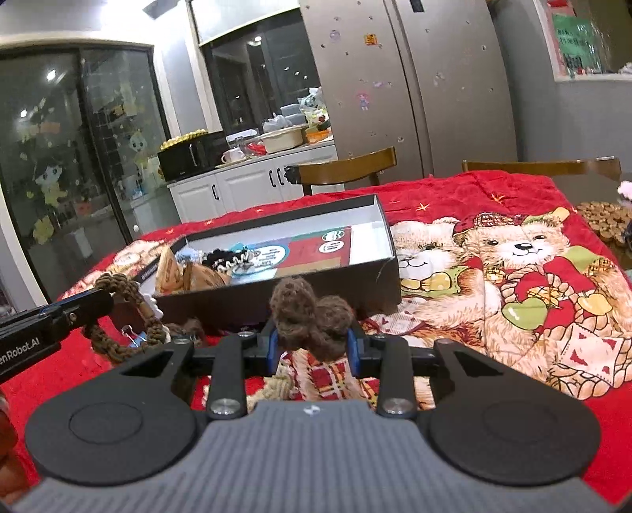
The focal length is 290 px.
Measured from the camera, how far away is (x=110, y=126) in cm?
162.1

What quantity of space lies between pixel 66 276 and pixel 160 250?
4.451ft

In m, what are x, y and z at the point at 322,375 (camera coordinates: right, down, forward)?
(0.006, 0.085, 0.188)

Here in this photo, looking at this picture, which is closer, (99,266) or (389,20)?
(99,266)

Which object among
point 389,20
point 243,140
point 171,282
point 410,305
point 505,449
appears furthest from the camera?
point 243,140

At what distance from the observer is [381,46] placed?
3.566 feet

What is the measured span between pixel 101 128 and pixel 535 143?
8.551ft

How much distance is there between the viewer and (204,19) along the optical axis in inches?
70.81

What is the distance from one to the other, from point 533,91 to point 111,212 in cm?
254.7

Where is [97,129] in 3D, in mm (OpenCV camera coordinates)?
(-1491, -840, 1508)

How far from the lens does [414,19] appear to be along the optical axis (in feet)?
3.228

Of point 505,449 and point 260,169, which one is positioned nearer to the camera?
point 505,449

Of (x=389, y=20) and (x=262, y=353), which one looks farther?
(x=389, y=20)

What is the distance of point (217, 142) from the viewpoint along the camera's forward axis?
6.731ft

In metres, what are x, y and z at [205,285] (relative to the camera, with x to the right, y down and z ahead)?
(-0.108, 0.035, 0.281)

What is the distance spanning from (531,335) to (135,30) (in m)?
2.922

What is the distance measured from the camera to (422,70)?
1.096 metres

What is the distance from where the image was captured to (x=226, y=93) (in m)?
2.144

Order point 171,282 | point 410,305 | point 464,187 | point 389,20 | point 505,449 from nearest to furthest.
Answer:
point 505,449 < point 410,305 < point 171,282 < point 464,187 < point 389,20

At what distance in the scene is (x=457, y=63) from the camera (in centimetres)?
103.6

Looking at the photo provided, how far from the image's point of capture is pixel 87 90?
4.462 feet

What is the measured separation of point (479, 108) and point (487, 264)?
1256 millimetres

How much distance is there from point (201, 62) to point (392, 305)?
2600mm
